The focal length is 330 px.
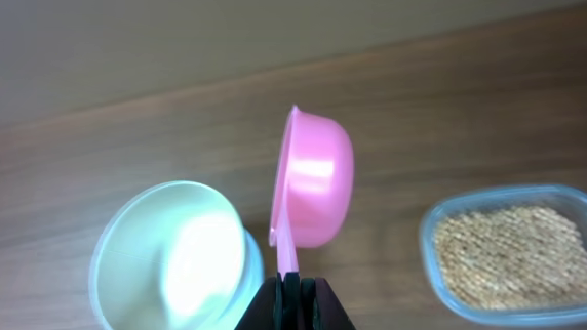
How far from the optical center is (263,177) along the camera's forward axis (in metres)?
0.471

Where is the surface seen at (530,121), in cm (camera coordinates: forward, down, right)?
(42.1, -5.6, 30.3)

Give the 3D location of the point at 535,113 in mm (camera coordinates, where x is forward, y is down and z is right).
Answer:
(424, -67, 312)

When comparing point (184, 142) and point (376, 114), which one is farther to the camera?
point (184, 142)

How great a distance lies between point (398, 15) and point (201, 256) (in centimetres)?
42.8

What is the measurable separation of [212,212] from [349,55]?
328 mm

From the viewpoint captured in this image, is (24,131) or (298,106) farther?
(24,131)

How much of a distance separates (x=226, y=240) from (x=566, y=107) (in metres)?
0.459

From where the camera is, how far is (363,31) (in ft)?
1.658

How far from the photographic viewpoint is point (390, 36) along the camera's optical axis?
1.692ft

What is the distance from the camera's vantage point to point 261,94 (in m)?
0.542

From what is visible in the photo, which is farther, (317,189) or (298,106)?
(298,106)

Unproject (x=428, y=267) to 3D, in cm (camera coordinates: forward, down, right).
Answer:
(31.3, 9.8, 12.9)

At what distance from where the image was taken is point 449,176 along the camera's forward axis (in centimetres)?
41.2

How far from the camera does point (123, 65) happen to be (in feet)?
1.760

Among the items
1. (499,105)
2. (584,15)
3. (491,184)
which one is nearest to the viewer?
(491,184)

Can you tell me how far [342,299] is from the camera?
14.82 inches

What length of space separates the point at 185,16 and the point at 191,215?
277 mm

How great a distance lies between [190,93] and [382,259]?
415 millimetres

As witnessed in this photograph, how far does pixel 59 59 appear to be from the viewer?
521mm

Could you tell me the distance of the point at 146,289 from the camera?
1.256 feet

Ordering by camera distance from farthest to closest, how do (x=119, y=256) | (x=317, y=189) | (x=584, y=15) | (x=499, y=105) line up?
1. (x=584, y=15)
2. (x=499, y=105)
3. (x=119, y=256)
4. (x=317, y=189)

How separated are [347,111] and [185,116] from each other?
26.9 cm
